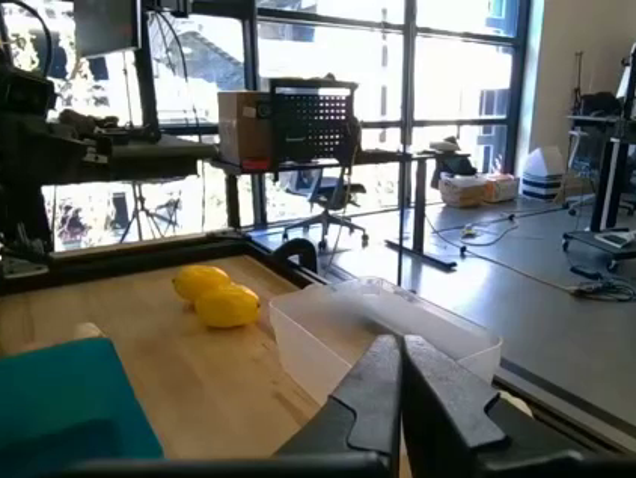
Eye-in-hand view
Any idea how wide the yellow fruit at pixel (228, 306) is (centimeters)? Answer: about 4.3 cm
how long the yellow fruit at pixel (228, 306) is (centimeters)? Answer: about 6.8 cm
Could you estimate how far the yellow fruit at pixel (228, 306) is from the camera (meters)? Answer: about 0.529 m
